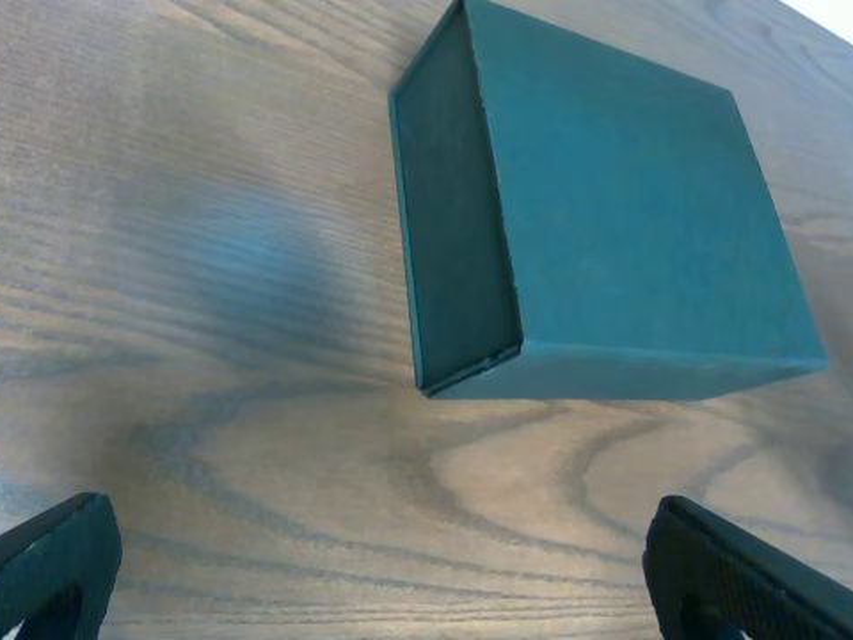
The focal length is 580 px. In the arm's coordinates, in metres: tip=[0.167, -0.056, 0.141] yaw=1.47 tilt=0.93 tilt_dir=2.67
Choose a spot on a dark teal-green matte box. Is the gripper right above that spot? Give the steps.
Dark teal-green matte box: at (605, 281)
Going straight down, the gripper lands at: (201, 539)
Error right in the picture ~ 0.141 m
Error up in the picture ~ 0.104 m
Picture right, in the arm's axes = (cos(yaw), sin(yaw)) = (cos(1.47), sin(1.47)) = (0.101, 0.995)
Picture up, in the arm's axes = (-sin(yaw), cos(yaw)) = (-0.995, 0.101)
Move = error right * picture right + error up * picture up = 0.141 * (0.101, 0.995) + 0.104 * (-0.995, 0.101) = (-0.089, 0.151) m
Goal = tip + move = (0.167, -0.056) + (-0.089, 0.151) = (0.078, 0.095) m
Distance to move = sqrt((-0.089)**2 + 0.151**2) = 0.175 m
Lined up (within 0.02 m)? 0.175 >= 0.02, so no
